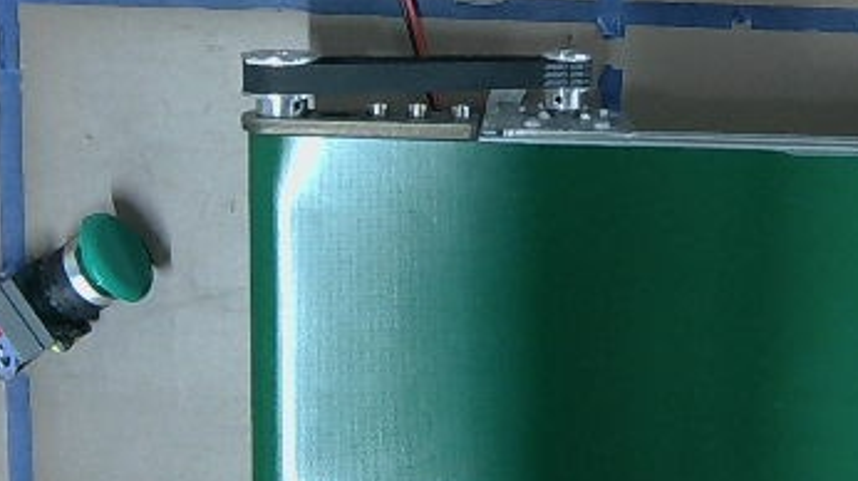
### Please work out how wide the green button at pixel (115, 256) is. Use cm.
Maybe 2.5 cm.

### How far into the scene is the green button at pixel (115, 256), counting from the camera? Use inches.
Estimated at 18.0 in.

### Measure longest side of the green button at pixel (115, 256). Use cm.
around 3.6 cm

